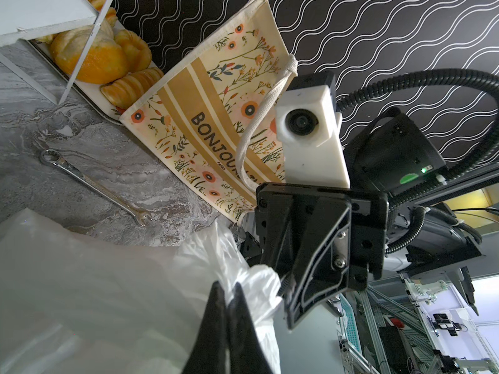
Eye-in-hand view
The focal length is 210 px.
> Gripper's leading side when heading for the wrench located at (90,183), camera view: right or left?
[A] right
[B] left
[B] left
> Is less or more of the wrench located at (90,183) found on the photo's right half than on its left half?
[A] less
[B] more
[A] less
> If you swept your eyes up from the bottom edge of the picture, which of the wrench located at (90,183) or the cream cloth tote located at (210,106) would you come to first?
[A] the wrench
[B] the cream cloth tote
[A] the wrench
